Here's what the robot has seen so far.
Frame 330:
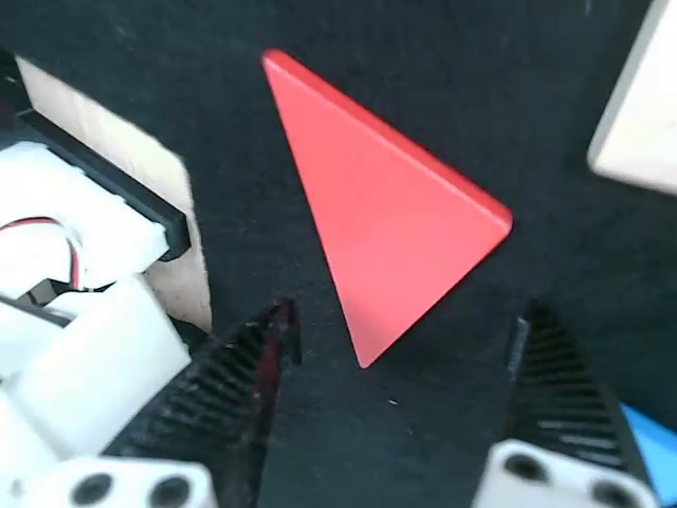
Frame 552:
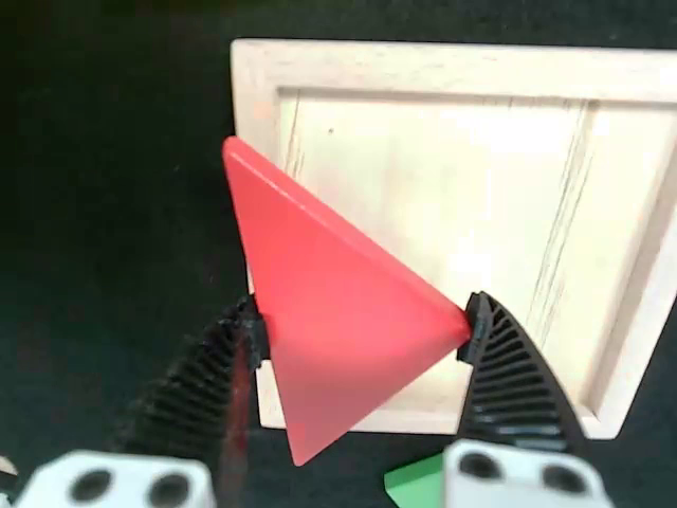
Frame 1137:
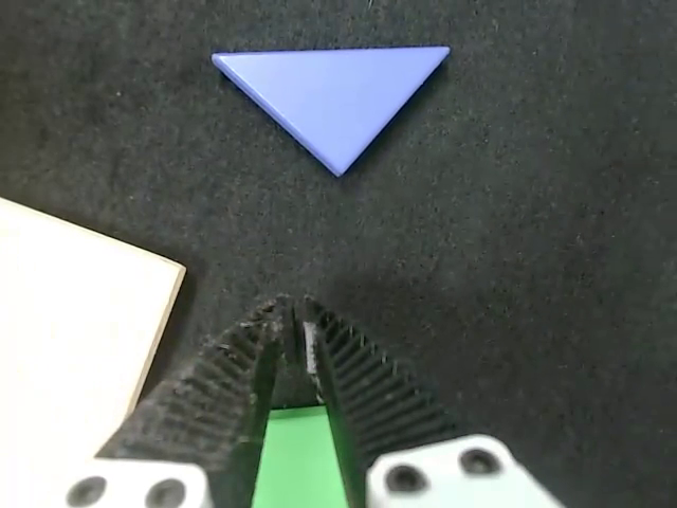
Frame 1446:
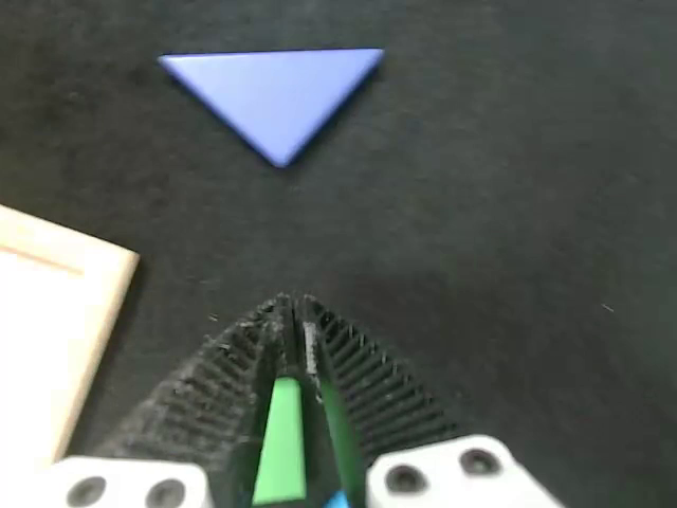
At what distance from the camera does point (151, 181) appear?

Around 0.151 m

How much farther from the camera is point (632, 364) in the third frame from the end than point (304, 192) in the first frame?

0.030 m

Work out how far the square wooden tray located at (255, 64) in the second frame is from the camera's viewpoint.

Around 0.119 m

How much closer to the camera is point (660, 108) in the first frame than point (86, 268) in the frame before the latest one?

0.046 m

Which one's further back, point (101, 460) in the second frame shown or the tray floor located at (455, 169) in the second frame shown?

The tray floor located at (455, 169) in the second frame shown

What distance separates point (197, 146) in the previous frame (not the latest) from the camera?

Around 0.141 m

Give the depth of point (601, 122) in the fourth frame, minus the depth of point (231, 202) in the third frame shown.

0.027 m

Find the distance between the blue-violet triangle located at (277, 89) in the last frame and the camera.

Around 0.148 m

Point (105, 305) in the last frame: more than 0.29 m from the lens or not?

No

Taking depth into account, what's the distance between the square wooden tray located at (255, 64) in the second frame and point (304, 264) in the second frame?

Around 0.052 m

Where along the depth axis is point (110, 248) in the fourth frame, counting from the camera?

Around 0.146 m

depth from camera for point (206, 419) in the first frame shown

Around 0.088 m

